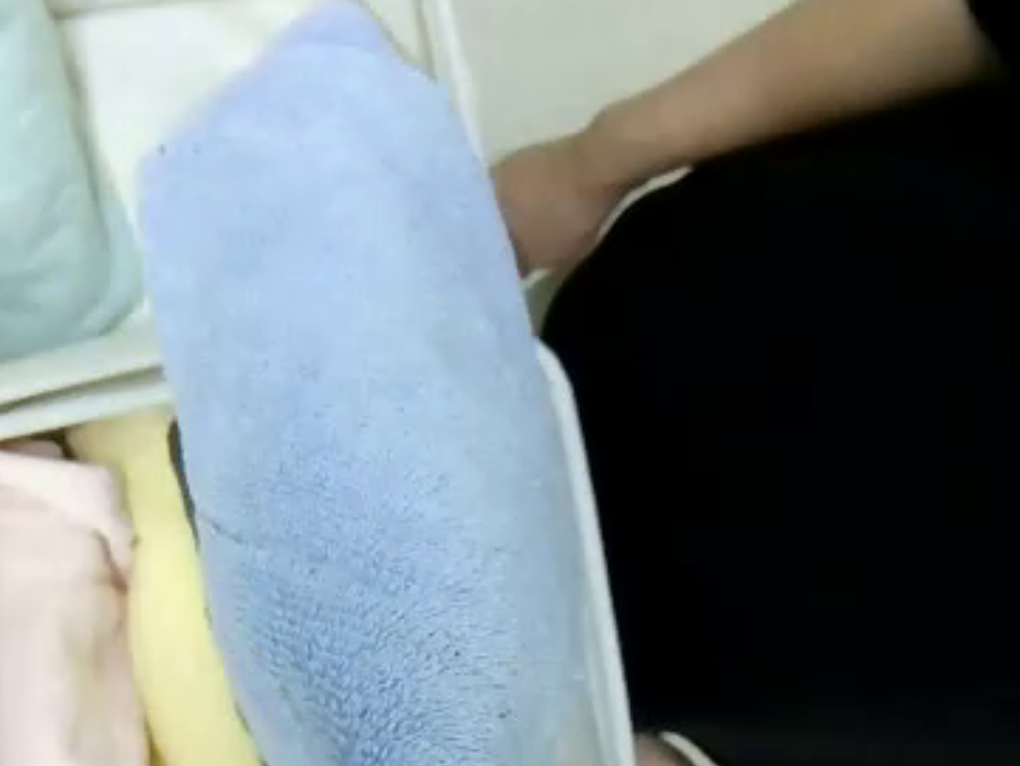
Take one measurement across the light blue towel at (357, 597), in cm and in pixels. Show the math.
Physical span ≈ 5.8 cm
Edges: (213, 626), (579, 555)
Span in pixels = √((579 − 213)² + (626 − 555)²) = 373 px
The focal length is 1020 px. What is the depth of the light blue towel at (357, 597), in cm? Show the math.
Depth = focal length × physical span ÷ span in pixels = 1020 × 5.8 ÷ 373 = 15.9 cm
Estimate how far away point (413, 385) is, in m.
0.152
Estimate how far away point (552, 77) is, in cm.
141.8
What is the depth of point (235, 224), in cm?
16.7
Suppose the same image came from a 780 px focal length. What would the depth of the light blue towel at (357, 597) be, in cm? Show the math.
Depth = focal length × physical span ÷ span in pixels = 780 × 5.8 ÷ 373 = 12.1 cm
